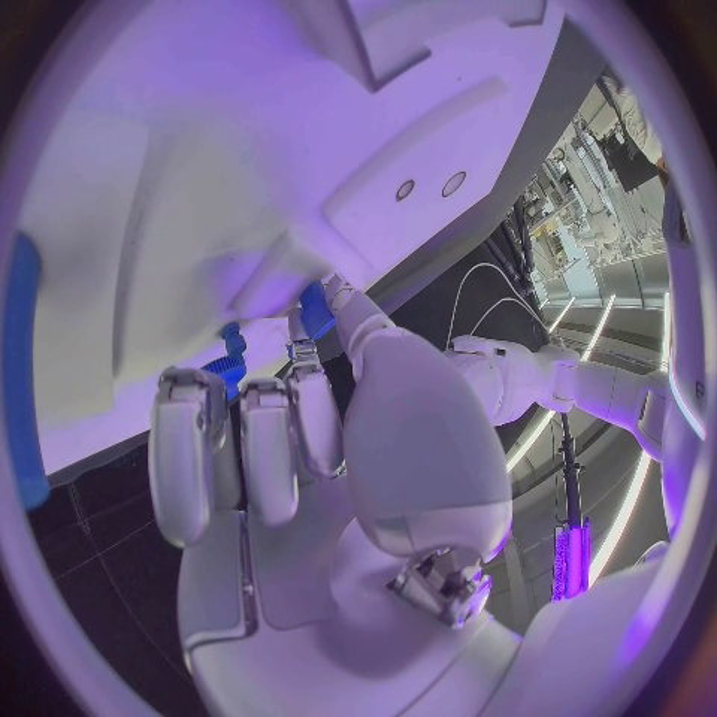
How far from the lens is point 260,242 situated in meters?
0.081

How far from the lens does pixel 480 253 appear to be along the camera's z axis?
614 mm

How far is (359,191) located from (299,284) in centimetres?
6.1

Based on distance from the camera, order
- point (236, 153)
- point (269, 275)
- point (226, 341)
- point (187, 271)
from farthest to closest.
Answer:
point (226, 341), point (269, 275), point (187, 271), point (236, 153)

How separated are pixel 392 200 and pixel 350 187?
3.1cm

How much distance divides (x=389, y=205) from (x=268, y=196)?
0.228 ft

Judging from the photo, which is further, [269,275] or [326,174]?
[269,275]

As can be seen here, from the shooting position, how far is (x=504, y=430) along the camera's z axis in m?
1.077

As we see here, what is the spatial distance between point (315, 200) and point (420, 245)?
0.547 ft

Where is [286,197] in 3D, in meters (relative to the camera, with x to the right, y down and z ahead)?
(-0.027, -0.052, 0.069)

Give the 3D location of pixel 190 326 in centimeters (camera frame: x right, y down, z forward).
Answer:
(-8.9, -1.4, 8.9)

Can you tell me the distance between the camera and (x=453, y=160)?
89 mm

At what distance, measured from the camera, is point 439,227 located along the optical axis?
19.0 centimetres

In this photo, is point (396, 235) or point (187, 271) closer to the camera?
point (187, 271)

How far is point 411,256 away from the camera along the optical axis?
230mm

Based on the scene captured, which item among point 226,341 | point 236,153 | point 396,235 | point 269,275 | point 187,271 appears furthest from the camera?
point 396,235

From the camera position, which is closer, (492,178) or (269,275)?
(269,275)

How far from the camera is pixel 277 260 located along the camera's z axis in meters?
0.093

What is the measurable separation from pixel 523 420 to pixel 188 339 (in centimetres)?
167.3

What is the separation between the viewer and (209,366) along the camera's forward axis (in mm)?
134

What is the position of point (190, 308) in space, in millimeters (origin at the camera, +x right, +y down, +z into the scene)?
(-80, -20, 79)

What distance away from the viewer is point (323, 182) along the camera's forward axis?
0.074 meters

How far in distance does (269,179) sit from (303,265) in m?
0.054
